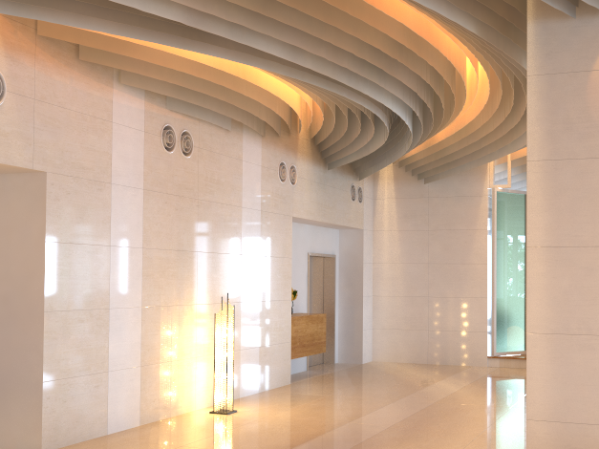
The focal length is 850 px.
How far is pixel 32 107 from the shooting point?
25.4 feet

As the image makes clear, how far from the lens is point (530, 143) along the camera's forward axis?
6187 mm

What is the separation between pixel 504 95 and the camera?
440 inches

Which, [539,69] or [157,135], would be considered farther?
[157,135]

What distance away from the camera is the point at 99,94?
8690 millimetres

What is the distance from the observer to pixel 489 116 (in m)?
11.6

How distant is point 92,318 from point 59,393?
84cm

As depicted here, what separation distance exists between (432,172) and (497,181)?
3.34 m

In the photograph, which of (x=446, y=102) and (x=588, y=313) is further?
(x=446, y=102)

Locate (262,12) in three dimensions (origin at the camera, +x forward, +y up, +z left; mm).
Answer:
(6593, 1629, 287)

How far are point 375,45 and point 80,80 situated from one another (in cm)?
293

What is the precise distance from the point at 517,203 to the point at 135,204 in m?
9.46

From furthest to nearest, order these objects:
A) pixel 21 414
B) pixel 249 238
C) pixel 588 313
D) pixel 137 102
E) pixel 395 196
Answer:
pixel 395 196, pixel 249 238, pixel 137 102, pixel 21 414, pixel 588 313

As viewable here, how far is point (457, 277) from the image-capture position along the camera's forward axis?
16.3 metres

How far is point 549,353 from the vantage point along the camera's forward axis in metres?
6.03

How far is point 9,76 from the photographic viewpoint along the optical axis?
7.48 m

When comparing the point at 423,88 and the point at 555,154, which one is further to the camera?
the point at 423,88

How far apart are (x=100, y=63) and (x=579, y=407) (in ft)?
18.2

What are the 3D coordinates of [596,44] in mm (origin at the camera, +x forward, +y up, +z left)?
(6053, 1275, -2107)

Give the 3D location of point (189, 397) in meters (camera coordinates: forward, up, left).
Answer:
(10.22, -2.11, 1.33)

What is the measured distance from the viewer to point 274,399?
1131cm

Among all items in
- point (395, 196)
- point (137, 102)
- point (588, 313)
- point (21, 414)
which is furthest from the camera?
point (395, 196)

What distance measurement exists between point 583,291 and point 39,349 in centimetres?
483
